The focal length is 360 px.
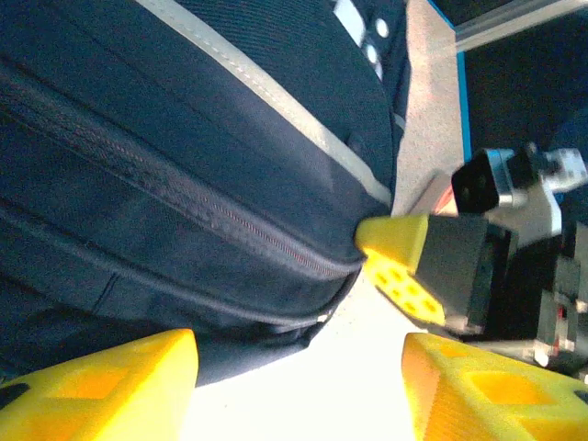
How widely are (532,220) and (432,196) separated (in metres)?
0.32

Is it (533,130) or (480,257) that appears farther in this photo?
(533,130)

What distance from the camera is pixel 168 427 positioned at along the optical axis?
3.02 inches

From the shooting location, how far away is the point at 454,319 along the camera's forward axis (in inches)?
7.01

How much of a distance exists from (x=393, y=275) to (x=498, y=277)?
5.5 cm

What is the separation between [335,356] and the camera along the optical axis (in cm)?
34.9

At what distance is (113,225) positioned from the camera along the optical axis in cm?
13.0

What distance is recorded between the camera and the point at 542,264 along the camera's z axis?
0.17 m

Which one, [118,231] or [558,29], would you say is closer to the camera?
[118,231]

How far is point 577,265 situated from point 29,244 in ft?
0.75

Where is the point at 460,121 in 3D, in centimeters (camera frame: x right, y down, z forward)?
(31.4, -18.5, 66.9)

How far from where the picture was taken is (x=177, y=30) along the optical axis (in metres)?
0.13

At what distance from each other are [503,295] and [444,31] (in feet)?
2.02

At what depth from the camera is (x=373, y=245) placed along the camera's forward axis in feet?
0.64

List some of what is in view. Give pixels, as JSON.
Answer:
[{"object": "backpack", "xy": [184, 156]}]

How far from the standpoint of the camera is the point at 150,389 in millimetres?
68

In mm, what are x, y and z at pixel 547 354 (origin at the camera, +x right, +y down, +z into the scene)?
(112, 59, 156)

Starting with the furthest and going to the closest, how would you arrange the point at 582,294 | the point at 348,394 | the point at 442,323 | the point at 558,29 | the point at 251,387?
the point at 558,29 → the point at 348,394 → the point at 251,387 → the point at 442,323 → the point at 582,294
